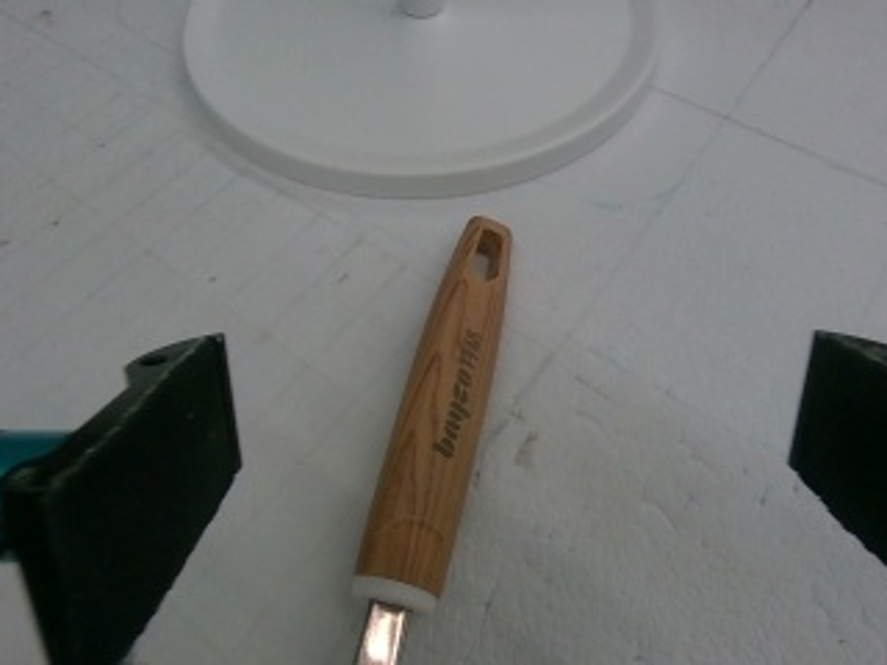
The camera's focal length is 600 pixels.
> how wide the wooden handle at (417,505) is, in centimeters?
That'd be about 2.1 cm.
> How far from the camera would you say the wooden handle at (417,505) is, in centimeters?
14.0 cm or so.
